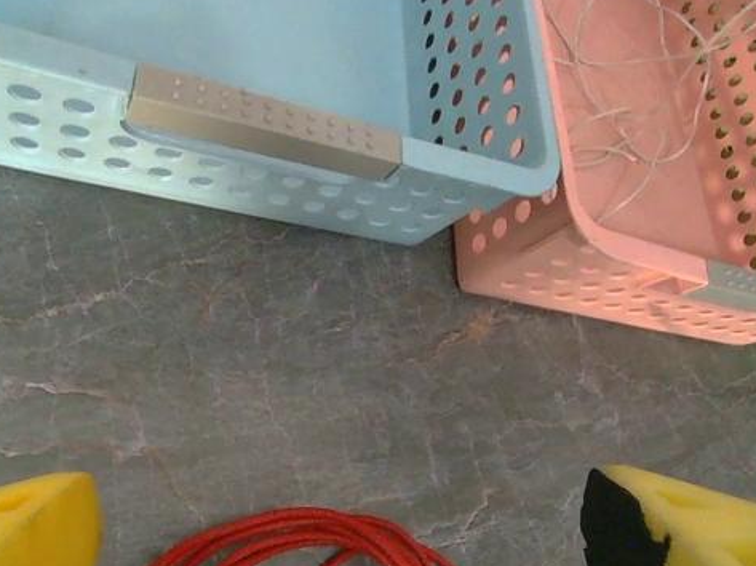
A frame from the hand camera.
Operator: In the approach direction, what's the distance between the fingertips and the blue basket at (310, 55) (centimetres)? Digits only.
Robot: 24
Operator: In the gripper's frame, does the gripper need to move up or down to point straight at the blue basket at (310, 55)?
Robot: up
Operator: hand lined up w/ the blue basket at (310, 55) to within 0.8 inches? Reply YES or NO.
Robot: NO
